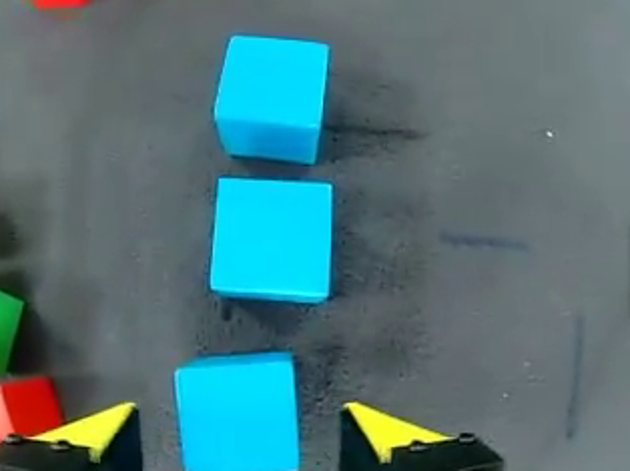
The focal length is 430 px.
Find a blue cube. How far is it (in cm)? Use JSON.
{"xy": [271, 91], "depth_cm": 11.4}
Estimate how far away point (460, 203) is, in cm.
13.4
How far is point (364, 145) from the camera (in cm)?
14.0
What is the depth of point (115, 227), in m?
0.14
